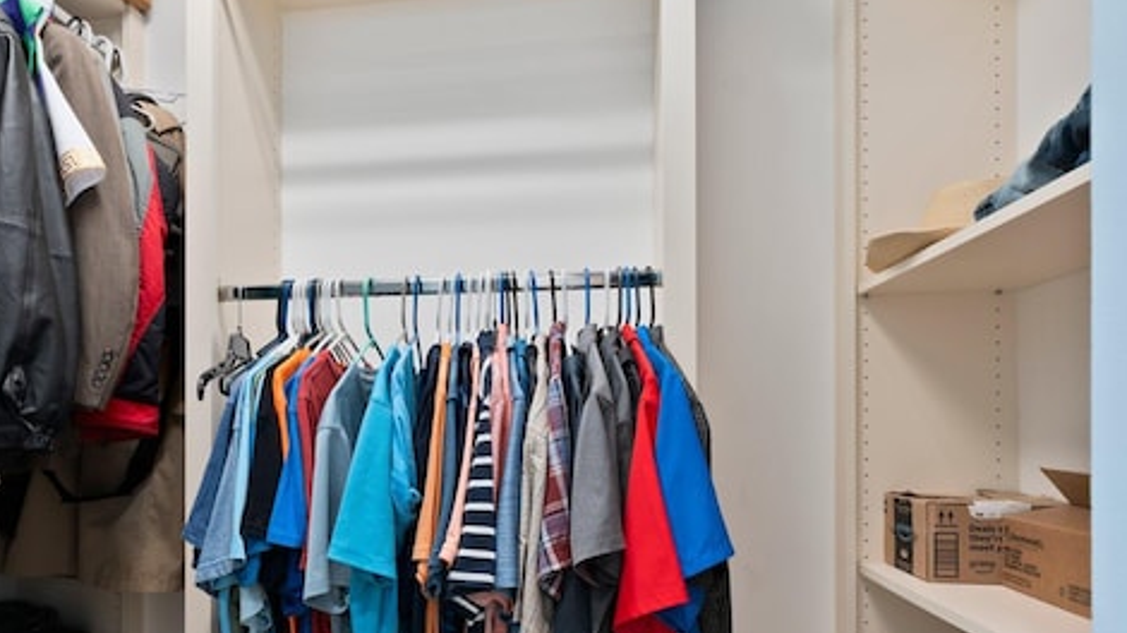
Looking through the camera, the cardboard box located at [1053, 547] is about 107.5 cm away.
